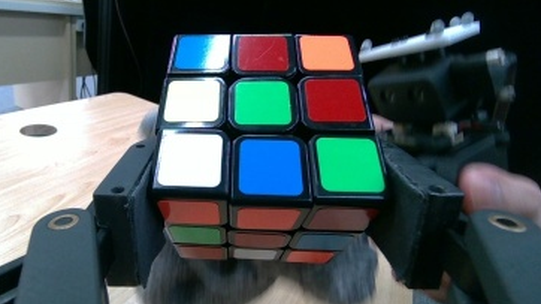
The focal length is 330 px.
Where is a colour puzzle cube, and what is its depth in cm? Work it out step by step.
Location: (269, 178)
Edges: (157, 149), (380, 149)
Size in the image = 380 - 157 = 223 px
Physical size ≈ 6.2 cm
Depth = focal length × physical size / size in the image = 330 × 6.2 / 223 = 9.2 cm
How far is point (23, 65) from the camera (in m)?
1.597
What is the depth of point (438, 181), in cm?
7.5
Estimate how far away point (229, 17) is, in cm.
128.0
